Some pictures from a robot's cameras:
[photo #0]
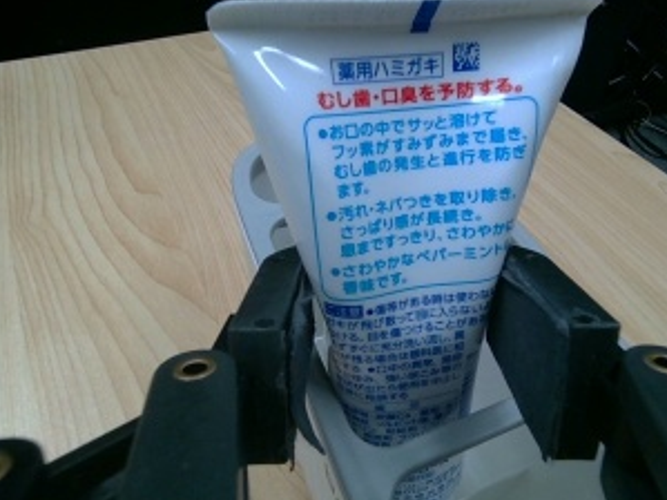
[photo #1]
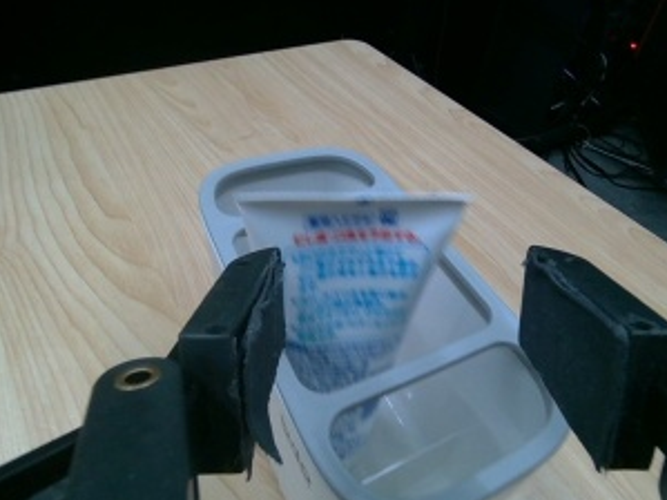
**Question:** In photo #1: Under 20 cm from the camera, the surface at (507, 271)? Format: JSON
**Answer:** {"value": false}

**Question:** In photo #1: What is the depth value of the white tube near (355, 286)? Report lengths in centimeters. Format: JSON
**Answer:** {"value_cm": 13.2}

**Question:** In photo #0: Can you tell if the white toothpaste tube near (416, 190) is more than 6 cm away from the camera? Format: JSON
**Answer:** {"value": true}

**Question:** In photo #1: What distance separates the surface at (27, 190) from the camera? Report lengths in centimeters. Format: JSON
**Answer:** {"value_cm": 35.7}

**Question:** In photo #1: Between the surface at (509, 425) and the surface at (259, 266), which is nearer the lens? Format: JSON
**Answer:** {"value": "surface at (259, 266)"}

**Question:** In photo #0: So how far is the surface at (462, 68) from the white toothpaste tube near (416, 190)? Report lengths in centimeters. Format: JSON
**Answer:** {"value_cm": 2.0}

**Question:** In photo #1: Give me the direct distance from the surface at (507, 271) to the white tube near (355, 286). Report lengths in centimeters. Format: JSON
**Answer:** {"value_cm": 22.6}

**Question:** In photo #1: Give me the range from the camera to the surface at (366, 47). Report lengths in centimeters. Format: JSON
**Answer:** {"value_cm": 58.5}

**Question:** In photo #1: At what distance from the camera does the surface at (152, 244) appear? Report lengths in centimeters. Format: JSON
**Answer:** {"value_cm": 32.6}

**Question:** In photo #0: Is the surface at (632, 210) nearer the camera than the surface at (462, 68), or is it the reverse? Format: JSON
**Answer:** {"value": "surface at (462, 68)"}

